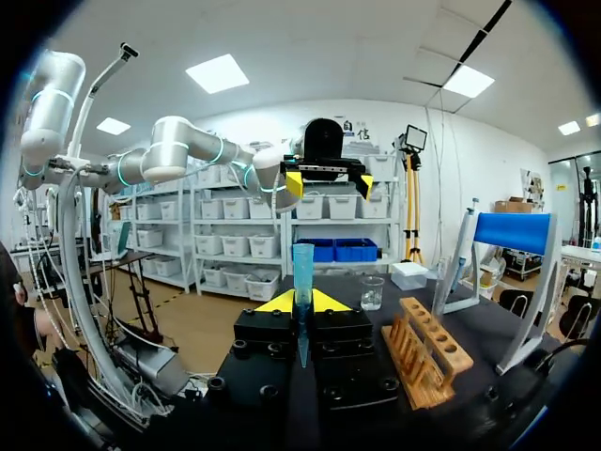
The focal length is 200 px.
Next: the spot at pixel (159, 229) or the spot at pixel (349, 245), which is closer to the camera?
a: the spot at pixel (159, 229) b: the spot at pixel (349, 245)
b: the spot at pixel (349, 245)
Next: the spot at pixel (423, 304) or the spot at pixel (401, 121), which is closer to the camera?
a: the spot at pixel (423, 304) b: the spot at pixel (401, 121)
a: the spot at pixel (423, 304)
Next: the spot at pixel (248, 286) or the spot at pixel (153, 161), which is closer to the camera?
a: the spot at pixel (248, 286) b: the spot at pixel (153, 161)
b: the spot at pixel (153, 161)
